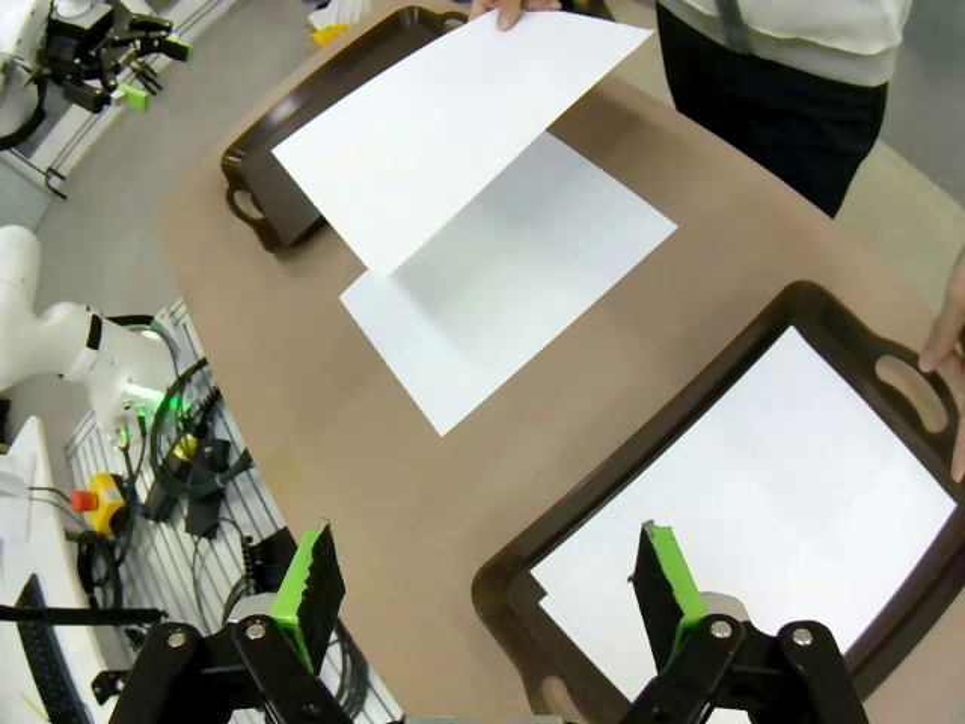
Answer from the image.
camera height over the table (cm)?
44.4 cm.
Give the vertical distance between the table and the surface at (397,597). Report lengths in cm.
0.0 cm.
